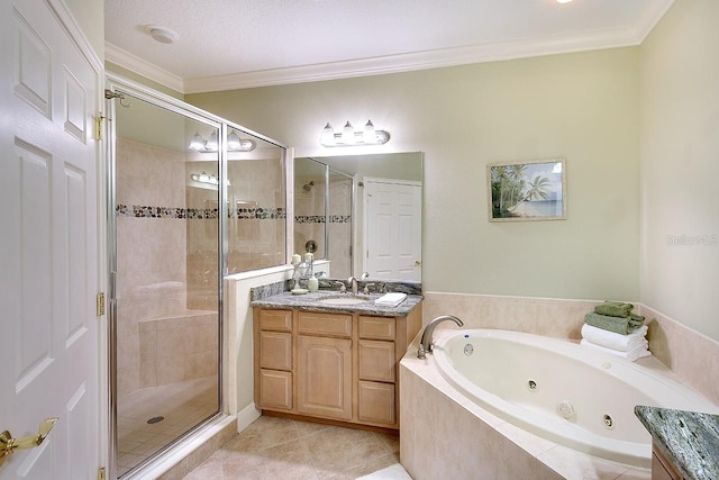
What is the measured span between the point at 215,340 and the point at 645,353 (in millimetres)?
2683

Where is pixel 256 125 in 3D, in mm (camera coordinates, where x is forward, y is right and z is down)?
(3359, -880, -980)

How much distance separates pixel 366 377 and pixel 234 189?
1.61 metres

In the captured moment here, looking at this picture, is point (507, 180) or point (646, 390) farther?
point (507, 180)

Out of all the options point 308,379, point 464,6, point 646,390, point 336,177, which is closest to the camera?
point 646,390

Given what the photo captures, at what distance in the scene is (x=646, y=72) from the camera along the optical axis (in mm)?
2443

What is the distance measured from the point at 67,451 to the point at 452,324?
234 cm

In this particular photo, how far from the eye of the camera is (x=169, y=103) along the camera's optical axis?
222 centimetres

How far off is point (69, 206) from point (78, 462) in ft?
2.73

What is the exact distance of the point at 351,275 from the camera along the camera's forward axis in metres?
3.17

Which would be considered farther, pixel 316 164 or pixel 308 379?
pixel 316 164

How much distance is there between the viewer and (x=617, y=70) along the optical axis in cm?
257

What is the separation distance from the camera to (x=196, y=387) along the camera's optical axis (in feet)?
8.79

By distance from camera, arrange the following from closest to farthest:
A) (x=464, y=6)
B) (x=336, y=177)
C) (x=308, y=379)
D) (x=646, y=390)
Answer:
1. (x=646, y=390)
2. (x=464, y=6)
3. (x=308, y=379)
4. (x=336, y=177)

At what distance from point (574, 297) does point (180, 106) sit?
281 centimetres

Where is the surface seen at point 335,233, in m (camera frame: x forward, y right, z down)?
(3.23, -0.20, -0.06)

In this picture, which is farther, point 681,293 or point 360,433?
point 360,433

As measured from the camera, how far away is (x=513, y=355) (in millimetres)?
2627

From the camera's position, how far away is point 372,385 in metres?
2.53

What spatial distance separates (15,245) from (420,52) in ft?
8.84

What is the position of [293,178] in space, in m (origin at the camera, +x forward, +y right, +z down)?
(3.31, -0.55, -0.52)

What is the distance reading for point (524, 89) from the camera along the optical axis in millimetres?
2746

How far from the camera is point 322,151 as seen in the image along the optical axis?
3215 millimetres
